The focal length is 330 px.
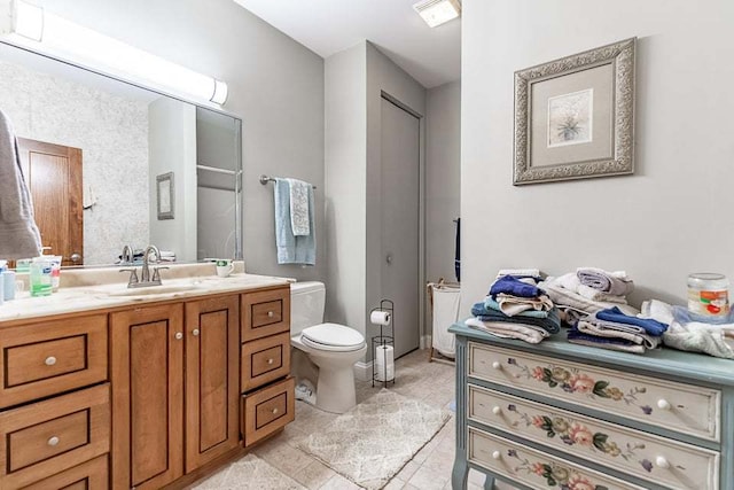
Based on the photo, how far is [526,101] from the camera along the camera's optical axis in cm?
142

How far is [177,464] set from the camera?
1340 millimetres

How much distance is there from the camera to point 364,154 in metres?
2.53

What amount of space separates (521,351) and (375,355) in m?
1.54

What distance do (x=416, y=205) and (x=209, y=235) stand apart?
1.96 metres

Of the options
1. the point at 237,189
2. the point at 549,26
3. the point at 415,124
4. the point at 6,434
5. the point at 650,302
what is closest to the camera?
the point at 6,434

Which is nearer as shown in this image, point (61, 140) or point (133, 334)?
point (133, 334)

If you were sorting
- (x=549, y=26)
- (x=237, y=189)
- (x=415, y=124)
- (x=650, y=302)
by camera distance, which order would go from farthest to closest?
(x=415, y=124) > (x=237, y=189) > (x=549, y=26) > (x=650, y=302)

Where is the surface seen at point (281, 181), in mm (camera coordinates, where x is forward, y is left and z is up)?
(2320, 599, 442)

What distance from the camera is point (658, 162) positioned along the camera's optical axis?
3.90 ft

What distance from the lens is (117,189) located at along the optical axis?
1.66 m

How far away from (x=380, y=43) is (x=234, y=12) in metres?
1.03

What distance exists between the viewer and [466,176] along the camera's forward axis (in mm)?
1595

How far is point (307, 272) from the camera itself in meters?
2.60

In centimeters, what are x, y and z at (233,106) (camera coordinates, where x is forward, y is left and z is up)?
(211, 85, 88)

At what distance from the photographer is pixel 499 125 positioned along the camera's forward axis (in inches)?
59.1

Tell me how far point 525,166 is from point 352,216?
4.70 feet

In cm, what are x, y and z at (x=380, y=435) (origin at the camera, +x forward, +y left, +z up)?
(179, -7, -103)

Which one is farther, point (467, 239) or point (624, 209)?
point (467, 239)

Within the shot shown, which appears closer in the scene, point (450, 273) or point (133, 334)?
point (133, 334)

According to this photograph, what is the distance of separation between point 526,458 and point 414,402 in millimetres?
1145

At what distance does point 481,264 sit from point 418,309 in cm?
186

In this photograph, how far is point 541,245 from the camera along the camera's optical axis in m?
1.42
